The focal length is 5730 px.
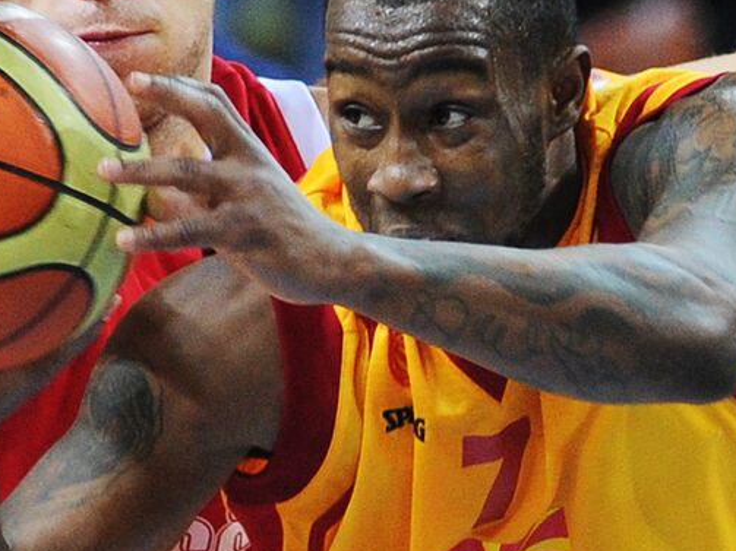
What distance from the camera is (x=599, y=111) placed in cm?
732

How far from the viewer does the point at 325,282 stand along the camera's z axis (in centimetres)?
586

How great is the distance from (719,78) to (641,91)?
158 mm

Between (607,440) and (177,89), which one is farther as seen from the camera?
(607,440)

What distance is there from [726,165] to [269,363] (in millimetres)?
612

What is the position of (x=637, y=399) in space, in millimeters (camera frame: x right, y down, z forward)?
(290, 134, 6166)

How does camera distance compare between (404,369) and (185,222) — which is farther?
(404,369)

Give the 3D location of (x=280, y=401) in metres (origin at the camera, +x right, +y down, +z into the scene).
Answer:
(-0.11, 0.15, 6.98)

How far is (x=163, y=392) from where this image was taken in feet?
22.5

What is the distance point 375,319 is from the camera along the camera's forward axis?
598cm

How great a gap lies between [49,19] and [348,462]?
0.68 m

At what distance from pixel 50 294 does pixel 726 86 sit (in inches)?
42.6

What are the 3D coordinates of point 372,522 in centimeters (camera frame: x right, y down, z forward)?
(1, 31, 717)

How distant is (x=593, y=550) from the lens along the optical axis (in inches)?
280

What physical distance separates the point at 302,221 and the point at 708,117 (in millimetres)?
1221

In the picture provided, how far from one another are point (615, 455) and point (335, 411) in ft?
1.14

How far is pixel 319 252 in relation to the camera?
230 inches

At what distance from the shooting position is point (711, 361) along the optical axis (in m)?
6.09

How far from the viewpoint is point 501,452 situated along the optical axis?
712 centimetres

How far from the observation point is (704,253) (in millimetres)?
6296
